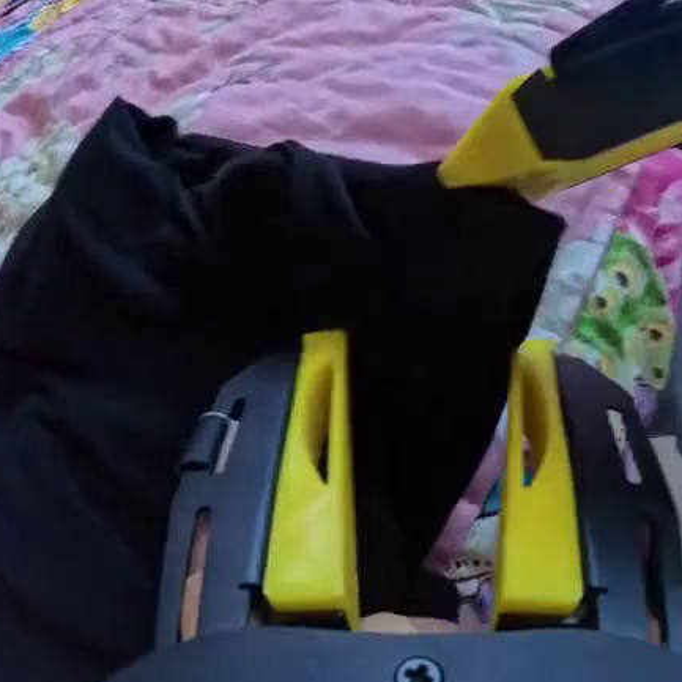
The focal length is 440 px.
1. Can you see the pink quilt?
Yes.
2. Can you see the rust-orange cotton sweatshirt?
No.
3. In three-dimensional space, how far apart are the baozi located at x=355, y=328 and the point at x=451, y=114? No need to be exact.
Not in view.
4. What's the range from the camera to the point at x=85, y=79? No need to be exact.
56 cm.
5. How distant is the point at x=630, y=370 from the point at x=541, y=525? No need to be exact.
31 cm.
